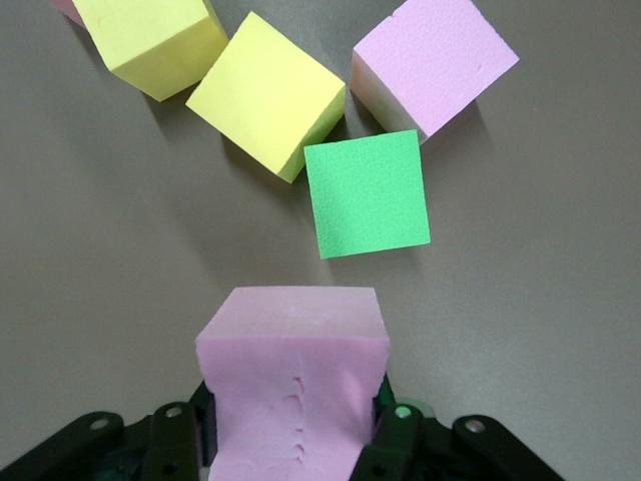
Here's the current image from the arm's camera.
Reading the photo row by row from the bottom, which of the yellow cube at column 267, row 95 or the green block at column 366, row 180 would you reach first? The green block
Which of the two gets the smaller horizontal pixel coordinate, the green block at column 366, row 180 or the yellow cube at column 267, row 95? The yellow cube
Suppose the yellow cube at column 267, row 95 is pushed on its right side, camera view. Does it slide toward the green block at column 366, row 180? No
